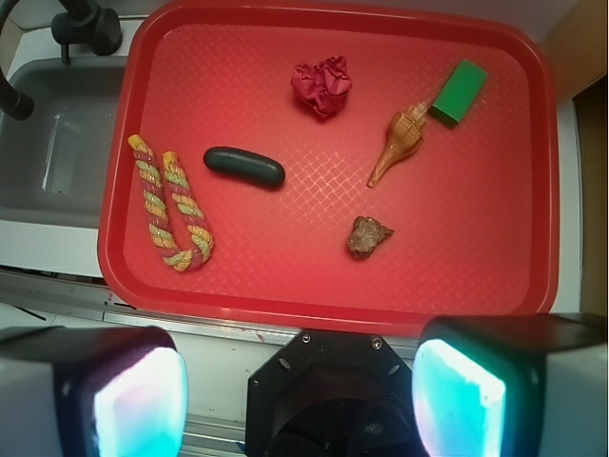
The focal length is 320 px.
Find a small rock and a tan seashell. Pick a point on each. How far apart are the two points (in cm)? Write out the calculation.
Small rock: pixel (367, 237), depth ≈ 24.8 cm
Tan seashell: pixel (400, 142), depth ≈ 26.5 cm
Gap in the image plane ≈ 8.7 cm
Depth gap = 26.5 − 24.8 = 1.7 cm
Total distance = √(gap in the image plane² + depth gap²) = √(8.7² + 1.7²) = 8.9 cm
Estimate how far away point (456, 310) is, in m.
0.270
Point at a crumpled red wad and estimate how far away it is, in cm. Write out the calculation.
Pixel: (323, 86)
Edge pixels: (296, 95), (351, 83)
Apparent size = √((351 − 296)² + (95 − 83)²) = 56 px
Physical size ≈ 4.7 cm
Depth = focal length × physical size ÷ apparent size = 320 × 4.7 ÷ 56 = 26.9 cm
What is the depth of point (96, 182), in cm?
32.1
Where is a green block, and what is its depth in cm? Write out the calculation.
Pixel: (458, 91)
Edge pixels: (444, 85), (472, 102)
Apparent size = √((472 − 444)² + (102 − 85)²) = 33 px
Physical size ≈ 2.9 cm
Depth = focal length × physical size ÷ apparent size = 320 × 2.9 ÷ 33 = 28.1 cm
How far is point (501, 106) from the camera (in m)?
0.284
